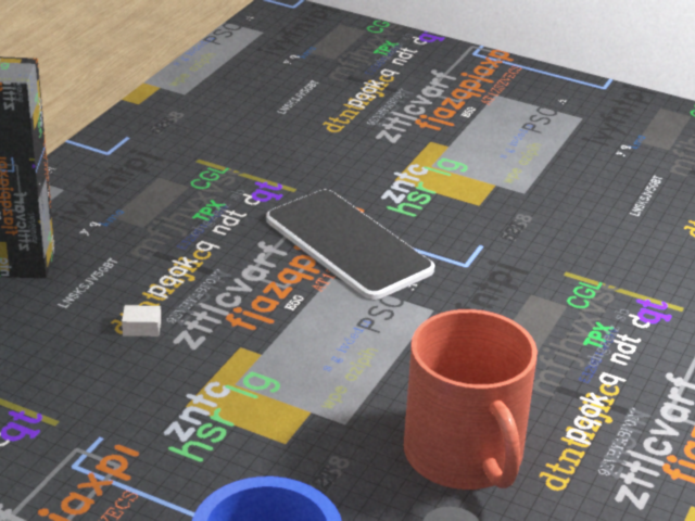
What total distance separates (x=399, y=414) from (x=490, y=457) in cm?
9.9

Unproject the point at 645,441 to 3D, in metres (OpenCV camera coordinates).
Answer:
(0.214, 0.130, 1.079)

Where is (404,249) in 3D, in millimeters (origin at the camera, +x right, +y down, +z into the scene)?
(47, -9, 1251)

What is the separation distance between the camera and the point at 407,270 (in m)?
1.23

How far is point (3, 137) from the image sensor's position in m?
1.14

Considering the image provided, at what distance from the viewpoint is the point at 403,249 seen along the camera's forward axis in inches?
49.25

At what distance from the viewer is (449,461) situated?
1.02 meters

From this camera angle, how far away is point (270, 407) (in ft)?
3.59

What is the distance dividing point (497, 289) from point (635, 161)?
25.4 centimetres

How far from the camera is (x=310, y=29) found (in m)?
1.59

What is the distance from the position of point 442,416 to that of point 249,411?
0.16 metres

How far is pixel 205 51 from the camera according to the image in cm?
154.3

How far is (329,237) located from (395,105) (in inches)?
9.85

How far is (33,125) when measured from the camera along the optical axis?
113.6 cm

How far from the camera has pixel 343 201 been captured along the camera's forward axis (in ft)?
4.29

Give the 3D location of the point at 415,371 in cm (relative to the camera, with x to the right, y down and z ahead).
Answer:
(4.5, 7.4, 100.7)

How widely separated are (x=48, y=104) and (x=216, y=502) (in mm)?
2046
